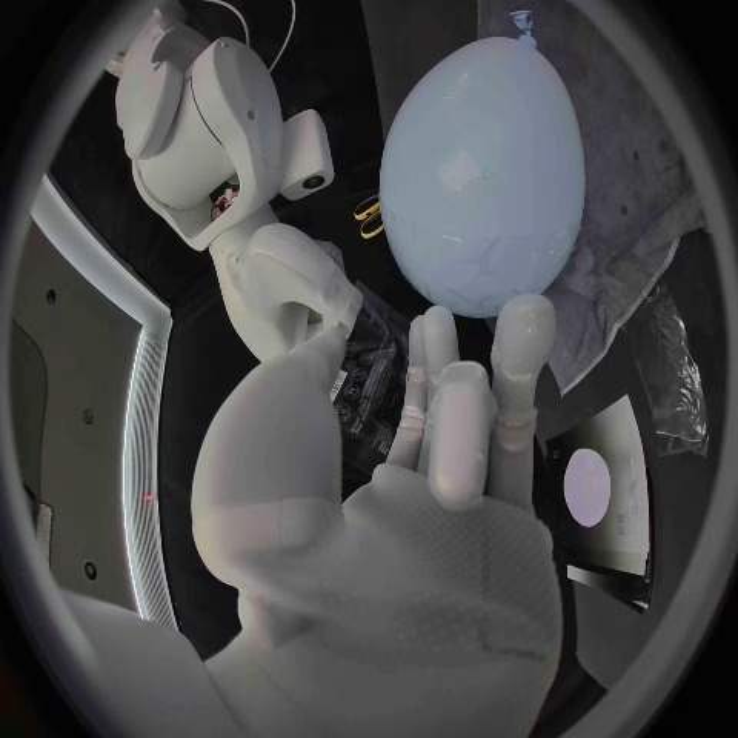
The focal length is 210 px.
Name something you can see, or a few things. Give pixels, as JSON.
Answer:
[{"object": "crumpled clear wrapper", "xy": [675, 386]}, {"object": "pale disc", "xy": [594, 492]}, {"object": "cloth", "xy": [634, 262]}]

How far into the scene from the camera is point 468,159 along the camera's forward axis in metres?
0.085

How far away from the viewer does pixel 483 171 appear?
84 mm

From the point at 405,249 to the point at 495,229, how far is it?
0.065m

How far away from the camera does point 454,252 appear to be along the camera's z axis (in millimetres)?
120

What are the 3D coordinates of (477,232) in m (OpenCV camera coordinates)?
(0.063, -0.066, 0.104)

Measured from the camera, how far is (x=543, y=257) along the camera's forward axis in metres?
0.101

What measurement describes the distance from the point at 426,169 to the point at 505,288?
3.22 inches

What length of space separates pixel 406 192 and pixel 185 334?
4.355ft

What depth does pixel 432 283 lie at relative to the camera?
5.75 inches

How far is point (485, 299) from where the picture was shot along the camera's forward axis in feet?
0.446

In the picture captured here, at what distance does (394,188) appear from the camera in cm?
12.4

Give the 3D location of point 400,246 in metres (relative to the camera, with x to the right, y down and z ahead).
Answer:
(0.022, -0.075, 0.146)

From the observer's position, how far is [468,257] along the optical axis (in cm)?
11.7
